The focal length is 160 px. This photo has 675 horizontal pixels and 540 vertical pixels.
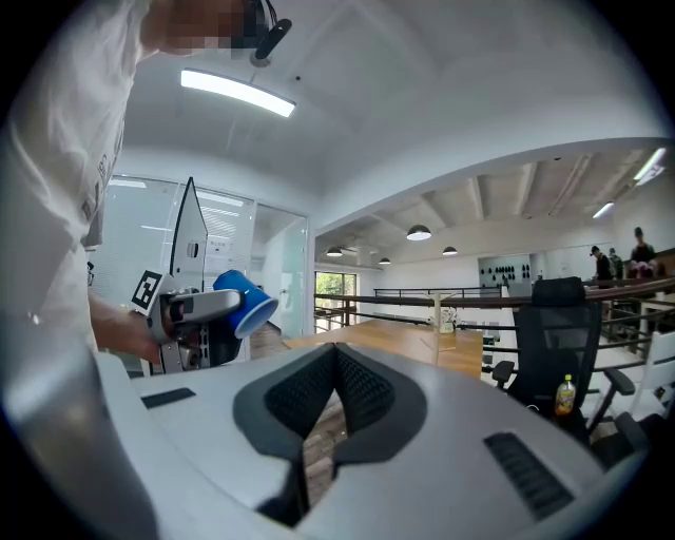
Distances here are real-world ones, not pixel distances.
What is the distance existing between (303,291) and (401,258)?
599.8cm

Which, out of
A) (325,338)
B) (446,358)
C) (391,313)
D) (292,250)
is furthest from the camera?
(391,313)

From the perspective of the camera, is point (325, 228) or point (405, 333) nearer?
point (405, 333)

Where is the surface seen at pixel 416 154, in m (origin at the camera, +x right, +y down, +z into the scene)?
(0.886, -1.289, 1.486)

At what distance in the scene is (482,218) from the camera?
4.635m

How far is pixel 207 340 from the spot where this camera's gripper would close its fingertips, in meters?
0.203

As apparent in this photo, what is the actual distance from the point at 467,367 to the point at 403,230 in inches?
241.57

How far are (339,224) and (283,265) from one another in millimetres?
1509

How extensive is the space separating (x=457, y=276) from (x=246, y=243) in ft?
24.010

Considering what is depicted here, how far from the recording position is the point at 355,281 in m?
8.149

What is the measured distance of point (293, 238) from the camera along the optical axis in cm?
299.1

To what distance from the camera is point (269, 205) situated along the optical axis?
230.5 cm

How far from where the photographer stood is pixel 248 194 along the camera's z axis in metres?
2.127

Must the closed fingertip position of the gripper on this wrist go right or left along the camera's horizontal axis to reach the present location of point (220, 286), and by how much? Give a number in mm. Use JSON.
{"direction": "left", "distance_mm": 148}

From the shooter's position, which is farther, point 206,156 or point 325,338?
point 206,156

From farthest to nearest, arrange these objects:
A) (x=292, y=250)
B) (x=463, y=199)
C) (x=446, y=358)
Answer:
(x=463, y=199) → (x=292, y=250) → (x=446, y=358)

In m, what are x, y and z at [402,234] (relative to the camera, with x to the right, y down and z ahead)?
(2.806, -1.439, 6.628)

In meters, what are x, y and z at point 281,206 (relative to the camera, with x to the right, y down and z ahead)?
(-0.943, -1.010, 2.446)

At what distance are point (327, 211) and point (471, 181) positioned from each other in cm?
383.9

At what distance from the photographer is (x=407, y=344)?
86.8 centimetres

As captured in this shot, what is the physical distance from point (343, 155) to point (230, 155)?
6.242 feet

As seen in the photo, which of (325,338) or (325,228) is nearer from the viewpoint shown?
(325,338)

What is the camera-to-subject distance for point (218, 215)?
1.824 metres

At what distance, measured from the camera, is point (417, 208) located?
4.633 meters

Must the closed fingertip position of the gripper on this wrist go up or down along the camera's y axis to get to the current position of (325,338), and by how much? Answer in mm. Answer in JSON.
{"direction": "down", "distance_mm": 427}

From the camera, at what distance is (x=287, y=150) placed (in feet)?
8.369

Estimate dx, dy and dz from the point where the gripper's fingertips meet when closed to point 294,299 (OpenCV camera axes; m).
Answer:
(-0.786, 0.523, 2.706)
